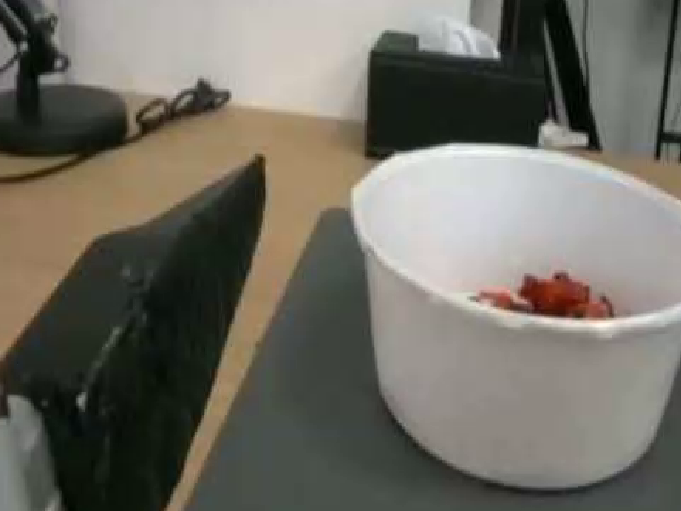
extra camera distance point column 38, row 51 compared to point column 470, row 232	10.7 inches
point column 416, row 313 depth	14.2 inches
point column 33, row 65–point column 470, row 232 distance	20.6 inches
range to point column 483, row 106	29.7 inches
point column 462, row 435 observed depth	14.7 inches
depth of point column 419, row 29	32.5 inches
